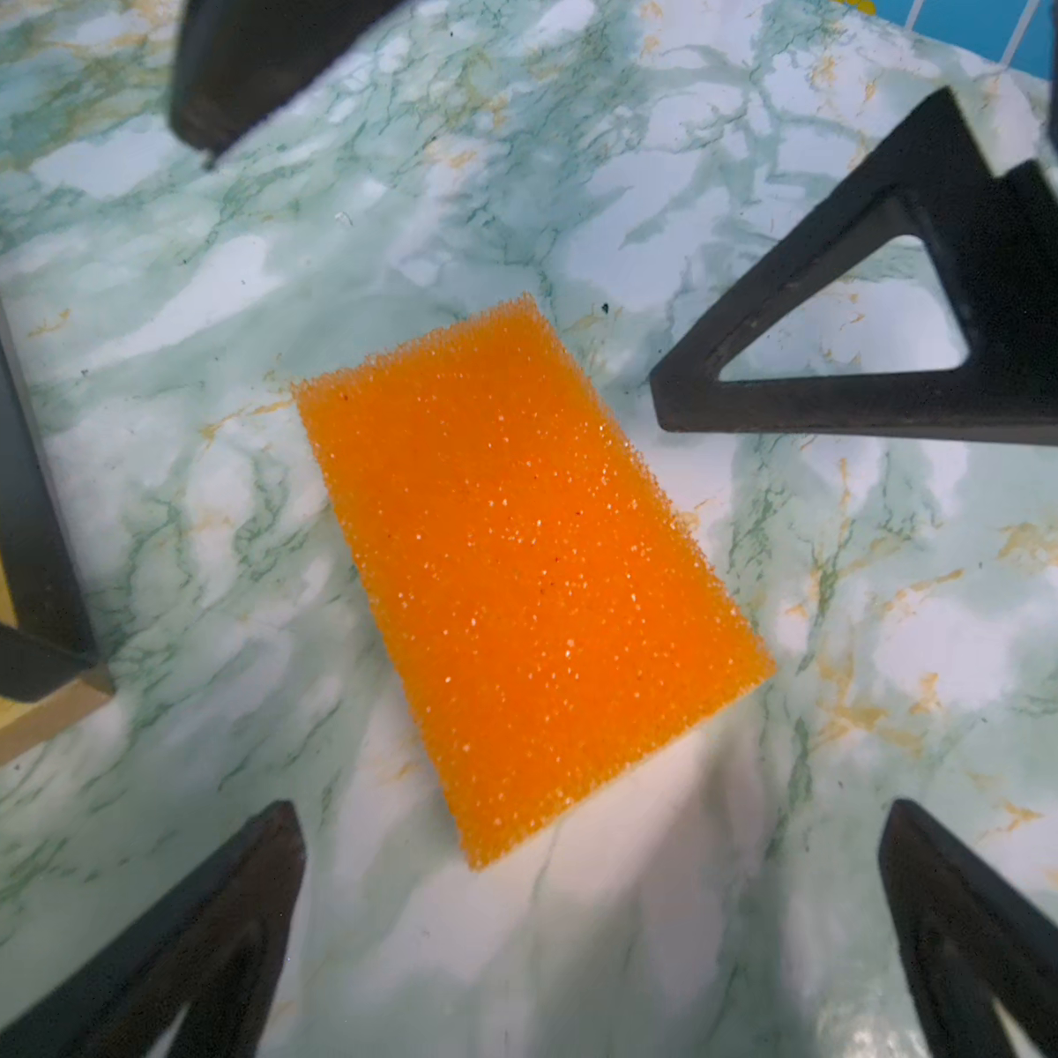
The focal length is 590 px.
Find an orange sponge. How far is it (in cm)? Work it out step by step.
Location: (565, 633)
Edges: (380, 629), (672, 514)
Apparent size = √((672 - 380)² + (629 - 514)²) = 314 px
True size ≈ 6.7 cm
Depth = focal length · true size / apparent size = 590 · 6.7 / 314 = 12.6 cm
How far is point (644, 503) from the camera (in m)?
0.137
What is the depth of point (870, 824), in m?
0.125
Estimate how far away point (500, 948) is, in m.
0.112
